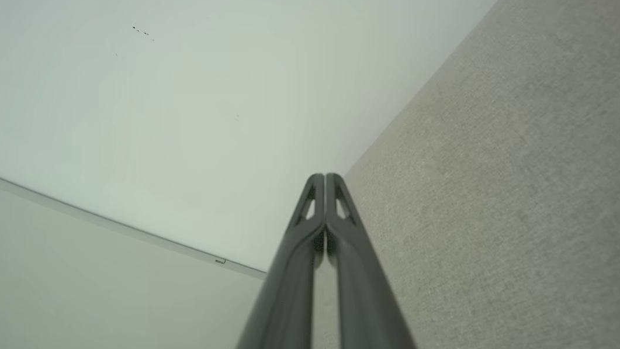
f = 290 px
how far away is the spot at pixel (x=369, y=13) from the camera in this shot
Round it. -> 52 cm
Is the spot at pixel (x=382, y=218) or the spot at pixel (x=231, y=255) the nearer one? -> the spot at pixel (x=382, y=218)
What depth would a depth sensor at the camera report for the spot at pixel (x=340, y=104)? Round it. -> 65 cm
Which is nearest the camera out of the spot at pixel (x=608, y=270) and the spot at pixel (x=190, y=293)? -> the spot at pixel (x=608, y=270)
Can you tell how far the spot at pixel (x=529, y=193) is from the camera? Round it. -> 18 cm
